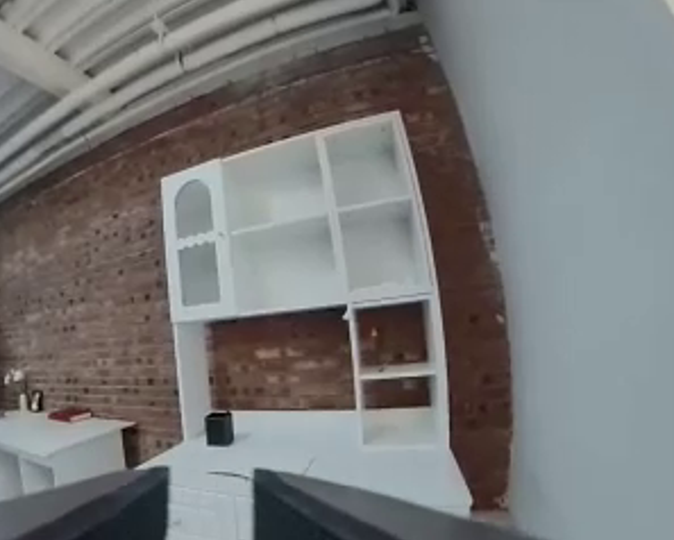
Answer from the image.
Pixel [14, 187] lies at roughly 1.95 meters from the camera.
Comparing pixel [103, 1] with the desk at [325, 454], the object at greater depth is pixel [103, 1].
The camera sees pixel [73, 382] at a depth of 1.67 meters.
Along the camera's viewing axis, pixel [178, 298] is 1.28 meters out.
From the viewpoint of this photo, pixel [427, 500] is 0.78 meters away.
Pixel [221, 316] appears at a camera distance of 1.24 meters.
The direct distance between the desk at [325, 454] and pixel [103, 1] works out to 2.33 meters.
As the crow flies, pixel [178, 298] to pixel [73, 382] is 1.23 meters.
